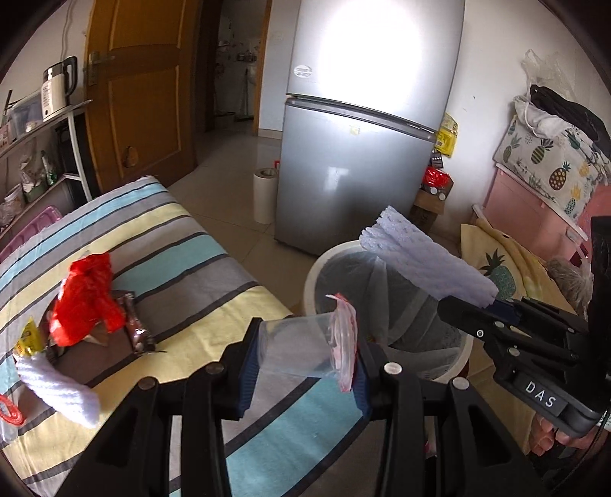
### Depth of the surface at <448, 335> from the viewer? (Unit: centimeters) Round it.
29 centimeters

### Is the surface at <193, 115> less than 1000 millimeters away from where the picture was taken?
no

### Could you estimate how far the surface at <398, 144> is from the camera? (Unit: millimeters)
588 millimeters

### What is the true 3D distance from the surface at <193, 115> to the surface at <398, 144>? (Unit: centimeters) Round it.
145 centimeters

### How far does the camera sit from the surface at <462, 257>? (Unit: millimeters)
601 millimeters

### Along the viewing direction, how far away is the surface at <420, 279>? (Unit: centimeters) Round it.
15 centimeters

